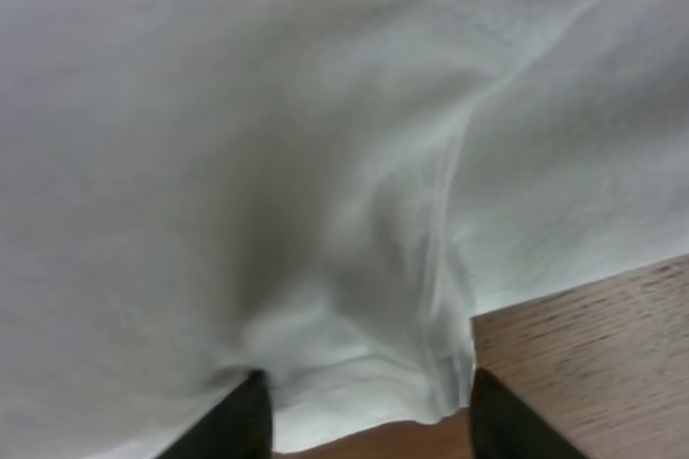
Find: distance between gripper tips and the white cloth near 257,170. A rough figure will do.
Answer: That's about 5 centimetres.
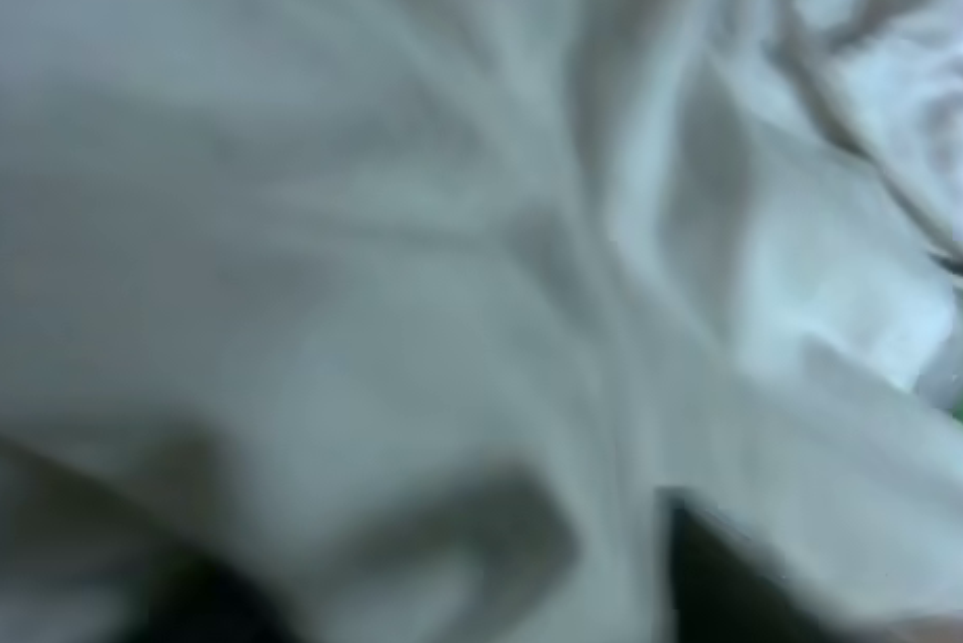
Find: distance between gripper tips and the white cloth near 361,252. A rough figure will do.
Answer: That's about 5 centimetres.
